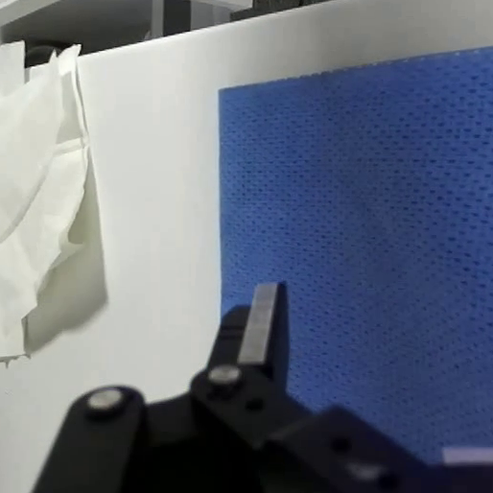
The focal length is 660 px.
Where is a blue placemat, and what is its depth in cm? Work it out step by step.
Location: (435, 175)
Endpoints: (434, 55), (443, 445)
Size in pixels = √((443 − 434)² + (445 − 55)²) = 390 px
Physical size ≈ 12.3 cm
Distance = focal length × physical size ÷ size in pixels = 660 × 12.3 ÷ 390 = 20.8 cm
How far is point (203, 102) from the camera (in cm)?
32.3
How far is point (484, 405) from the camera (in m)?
0.195
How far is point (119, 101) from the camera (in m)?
0.398
